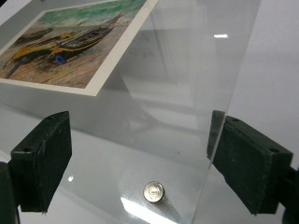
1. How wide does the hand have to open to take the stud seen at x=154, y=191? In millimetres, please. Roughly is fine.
14 millimeters
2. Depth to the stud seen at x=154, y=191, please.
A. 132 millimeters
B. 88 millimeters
A.
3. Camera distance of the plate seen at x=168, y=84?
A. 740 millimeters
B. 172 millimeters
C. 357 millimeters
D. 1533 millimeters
B.
